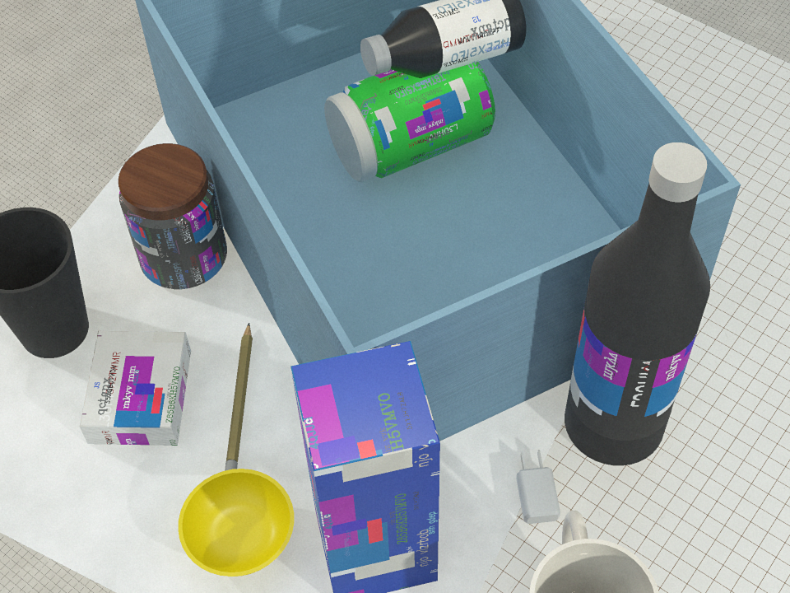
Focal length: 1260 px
* **the surface at column 110, row 31 distance from the box at column 372, row 467:** 161.4 cm
* **depth diff the surface at column 468, row 35 - the bottle at column 640, row 319:** 22.9 cm
* **the mug at column 590, row 565 z-depth:** 81.9 cm
* **closer: the pencil at column 239, row 400 or the box at column 372, row 467:** the box
* **the surface at column 110, row 31 z distance from camera:** 215.9 cm
* **depth at the surface at column 348, row 555:** 81.3 cm
* **distance from camera to the surface at column 345, row 245:** 105.2 cm
